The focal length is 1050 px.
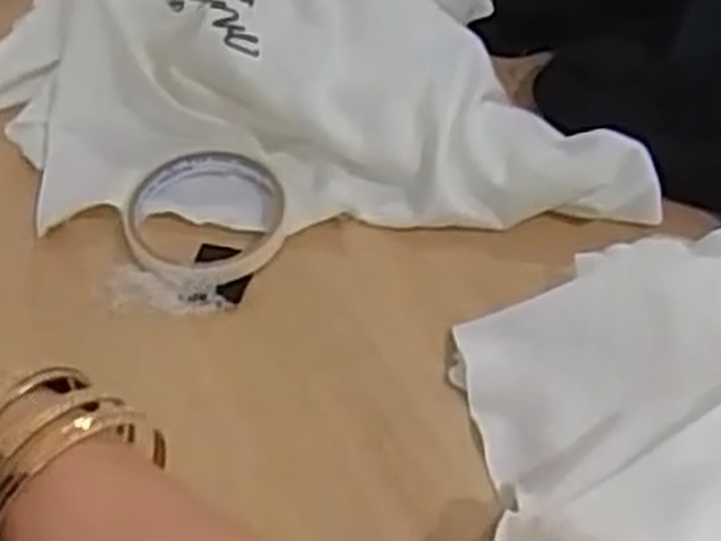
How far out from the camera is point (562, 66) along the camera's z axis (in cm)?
64.0

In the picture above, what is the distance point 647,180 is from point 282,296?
20.6 cm

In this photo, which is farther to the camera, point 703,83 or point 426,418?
point 703,83

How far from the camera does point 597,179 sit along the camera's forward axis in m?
0.550

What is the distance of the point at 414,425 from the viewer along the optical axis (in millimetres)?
499

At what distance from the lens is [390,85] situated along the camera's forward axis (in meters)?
0.575

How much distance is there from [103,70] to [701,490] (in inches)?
15.80

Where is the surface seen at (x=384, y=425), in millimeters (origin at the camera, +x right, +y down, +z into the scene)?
(11, 72, 498)

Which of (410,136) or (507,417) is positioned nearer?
(507,417)

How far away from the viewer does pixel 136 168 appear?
577mm

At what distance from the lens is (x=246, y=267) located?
54.7 centimetres

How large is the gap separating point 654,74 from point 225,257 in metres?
0.274

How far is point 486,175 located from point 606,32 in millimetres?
143

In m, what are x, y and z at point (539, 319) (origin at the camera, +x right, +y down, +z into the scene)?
(0.088, 0.024, 0.517)

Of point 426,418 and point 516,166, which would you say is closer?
point 426,418

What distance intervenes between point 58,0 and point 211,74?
0.119 metres

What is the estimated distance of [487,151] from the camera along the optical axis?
1.884 ft

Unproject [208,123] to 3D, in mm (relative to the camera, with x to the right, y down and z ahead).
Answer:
(-88, -86, 604)

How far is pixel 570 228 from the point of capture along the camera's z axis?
581 mm

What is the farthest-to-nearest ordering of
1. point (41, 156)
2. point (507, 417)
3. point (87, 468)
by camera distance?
point (41, 156)
point (507, 417)
point (87, 468)

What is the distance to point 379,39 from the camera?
0.597 metres

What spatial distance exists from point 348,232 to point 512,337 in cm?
11.1

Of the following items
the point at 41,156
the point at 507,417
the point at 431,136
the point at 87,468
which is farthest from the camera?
the point at 41,156
